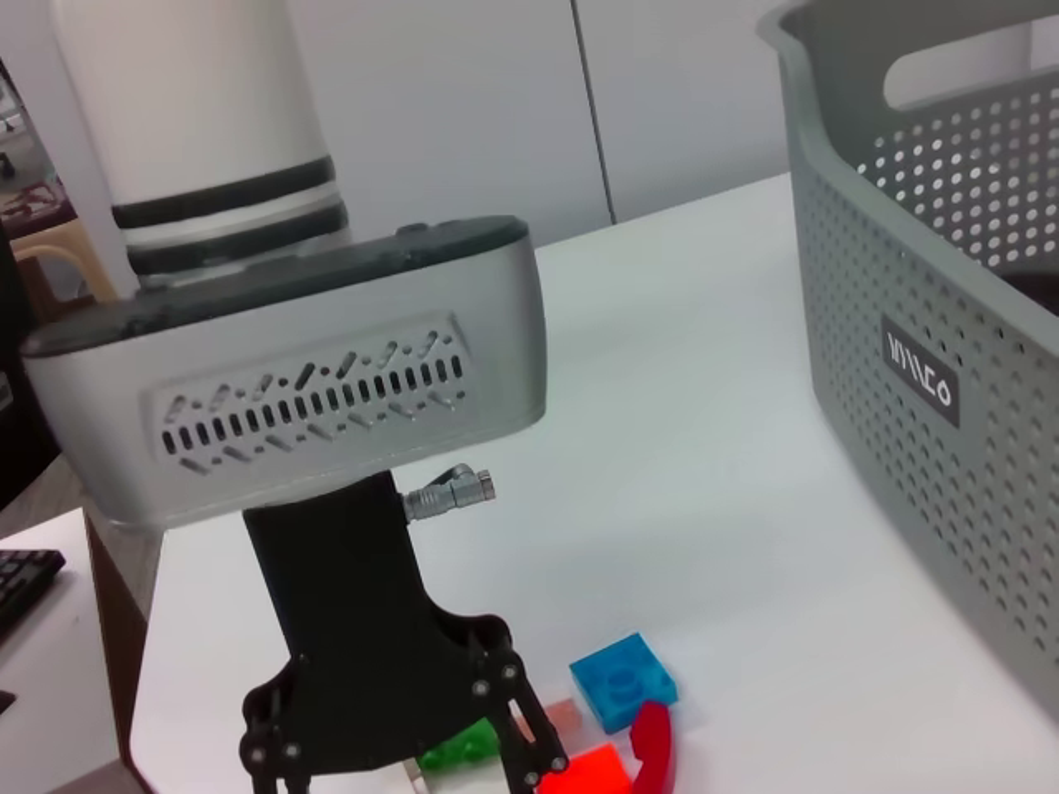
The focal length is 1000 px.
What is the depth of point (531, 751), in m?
0.310
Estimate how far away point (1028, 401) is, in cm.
29.2
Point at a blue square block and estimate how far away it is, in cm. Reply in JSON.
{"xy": [622, 677], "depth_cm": 39.1}
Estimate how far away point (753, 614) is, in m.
0.416
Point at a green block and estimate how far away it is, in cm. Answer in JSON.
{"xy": [472, 745], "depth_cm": 38.4}
